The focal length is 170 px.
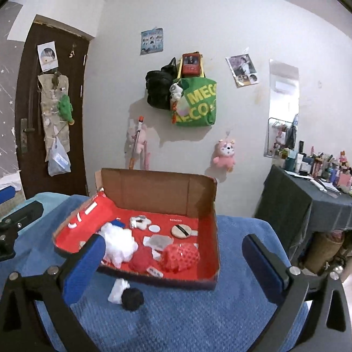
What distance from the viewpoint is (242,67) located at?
1.06 metres

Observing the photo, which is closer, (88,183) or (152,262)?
(152,262)

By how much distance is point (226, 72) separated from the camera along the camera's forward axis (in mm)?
1108

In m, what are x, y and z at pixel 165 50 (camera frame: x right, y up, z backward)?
(-0.087, 1.090, -1.128)

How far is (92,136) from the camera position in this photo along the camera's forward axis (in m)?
1.51

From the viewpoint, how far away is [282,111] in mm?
1103

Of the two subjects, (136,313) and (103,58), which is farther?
(103,58)

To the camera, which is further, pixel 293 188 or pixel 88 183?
pixel 88 183

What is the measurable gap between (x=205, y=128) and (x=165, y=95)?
1.373ft

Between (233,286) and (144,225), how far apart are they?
0.27 meters

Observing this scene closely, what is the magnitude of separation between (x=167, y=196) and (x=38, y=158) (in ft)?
3.98

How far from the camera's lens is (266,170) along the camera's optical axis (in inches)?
50.61

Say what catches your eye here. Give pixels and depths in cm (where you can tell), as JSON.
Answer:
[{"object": "red mesh sponge", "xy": [181, 256]}, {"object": "white puff", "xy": [119, 244], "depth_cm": 29.0}, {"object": "blue quilted cover", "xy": [199, 319], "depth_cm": 19.6}, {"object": "dark bench", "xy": [335, 206]}, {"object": "small white disc", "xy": [154, 228], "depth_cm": 43.8}, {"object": "red pouf", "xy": [141, 261], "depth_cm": 28.9}]

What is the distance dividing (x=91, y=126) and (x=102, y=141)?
20.4 cm

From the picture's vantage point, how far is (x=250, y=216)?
4.740ft

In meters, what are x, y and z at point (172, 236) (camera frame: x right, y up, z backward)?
(-0.009, -0.157, -0.410)

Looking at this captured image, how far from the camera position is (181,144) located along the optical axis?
4.485 feet

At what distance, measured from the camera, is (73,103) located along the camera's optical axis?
4.189 feet
